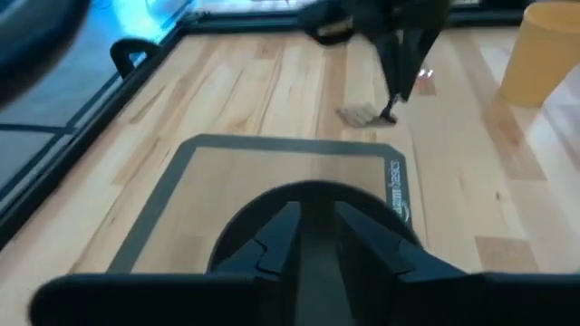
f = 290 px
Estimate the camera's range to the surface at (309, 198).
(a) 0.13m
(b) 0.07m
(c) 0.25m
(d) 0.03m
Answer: c
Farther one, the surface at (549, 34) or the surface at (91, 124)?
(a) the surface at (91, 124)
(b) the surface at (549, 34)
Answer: a
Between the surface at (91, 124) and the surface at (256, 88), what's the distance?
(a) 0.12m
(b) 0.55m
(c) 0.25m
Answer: c
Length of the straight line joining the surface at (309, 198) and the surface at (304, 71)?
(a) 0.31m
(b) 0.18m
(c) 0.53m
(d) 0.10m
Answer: a
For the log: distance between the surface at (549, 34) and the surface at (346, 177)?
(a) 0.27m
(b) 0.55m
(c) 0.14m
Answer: a
